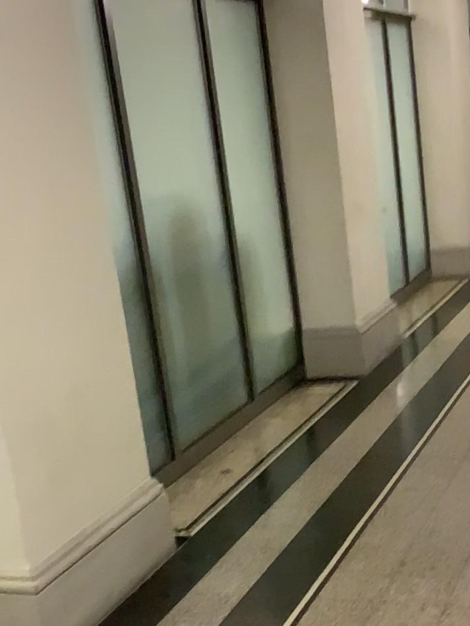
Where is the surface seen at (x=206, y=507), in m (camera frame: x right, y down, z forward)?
(-0.12, 0.78, 4.22)

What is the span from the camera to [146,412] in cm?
411

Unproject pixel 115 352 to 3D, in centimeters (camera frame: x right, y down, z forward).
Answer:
(-40, 13, 358)

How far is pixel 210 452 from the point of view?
4.81 m

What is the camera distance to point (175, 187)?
486cm

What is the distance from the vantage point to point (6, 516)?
9.90ft

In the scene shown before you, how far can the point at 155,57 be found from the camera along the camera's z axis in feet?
15.9

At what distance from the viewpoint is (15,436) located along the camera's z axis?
302 centimetres

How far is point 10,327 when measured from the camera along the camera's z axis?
3.03 m

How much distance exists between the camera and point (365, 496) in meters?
4.10

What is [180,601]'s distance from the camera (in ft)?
11.0
